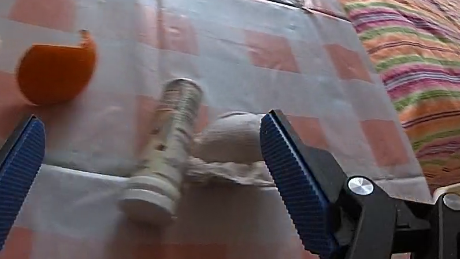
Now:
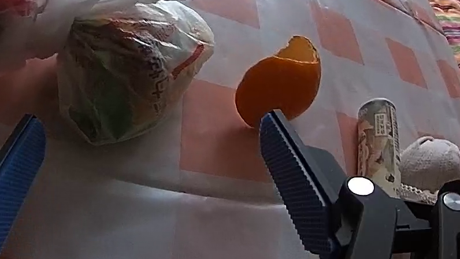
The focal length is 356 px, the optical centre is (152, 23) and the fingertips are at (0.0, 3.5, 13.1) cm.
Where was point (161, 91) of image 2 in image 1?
out of view
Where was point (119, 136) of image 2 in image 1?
out of view
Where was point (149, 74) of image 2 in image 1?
out of view
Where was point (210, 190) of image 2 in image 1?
out of view
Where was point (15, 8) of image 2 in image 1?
out of view
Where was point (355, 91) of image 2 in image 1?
[174, 77]
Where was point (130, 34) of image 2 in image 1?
out of view
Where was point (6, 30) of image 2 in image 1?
out of view
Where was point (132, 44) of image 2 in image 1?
out of view
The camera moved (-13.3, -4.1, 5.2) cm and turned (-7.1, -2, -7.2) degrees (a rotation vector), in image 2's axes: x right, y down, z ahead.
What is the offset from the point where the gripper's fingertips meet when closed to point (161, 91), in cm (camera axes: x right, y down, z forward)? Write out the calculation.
In image 1: out of view, so can't triangulate
Depth ≈ 14.0 cm
Right of the camera = (x - centre x) × depth / focal length = (161 - 152) × 14.0 / 356 = 0.4 cm
Down from the camera = (y - centre y) × depth / focal length = (91 - 23) × 14.0 / 356 = 2.7 cm
From the fingertips = (right, down, depth) - fingertips = (0.4, 2.7, 14.0) - (0.0, 3.5, 13.1) = (0.4, -0.8, 0.9) cm
Would closing now pinch that exact spot? maybe
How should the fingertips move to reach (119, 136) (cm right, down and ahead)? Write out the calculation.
In image 1: out of view, so can't triangulate
Depth ≈ 14.1 cm
Right of the camera ≈ -1.3 cm
Down from the camera ≈ 4.7 cm
From the fingertips = (right, down, depth) - fingertips = (-1.3, 4.7, 14.1) - (0.0, 3.5, 13.1) = (-1.3, 1.2, 1.0) cm
Would closing now pinch that exact spot? maybe
